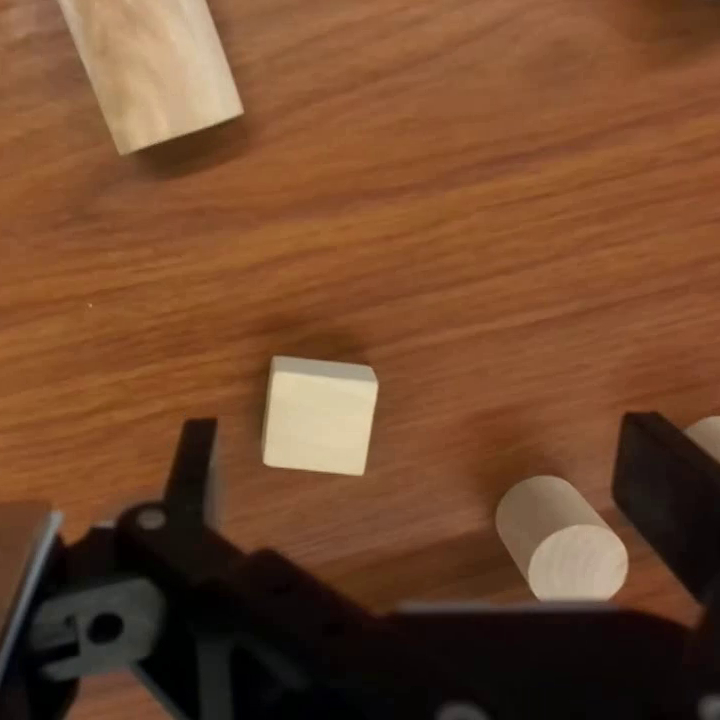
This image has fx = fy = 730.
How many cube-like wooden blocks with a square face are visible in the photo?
There is one cube-like wooden block with a square face.
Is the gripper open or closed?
The gripper is open.
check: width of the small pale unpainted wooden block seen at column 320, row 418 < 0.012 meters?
no
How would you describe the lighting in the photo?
Fairly dim, with soft shadows.
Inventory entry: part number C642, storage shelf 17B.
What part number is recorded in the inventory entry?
The recorded part number is C642.
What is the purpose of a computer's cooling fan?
A cooling fan moves air to carry heat away from the computer's components.
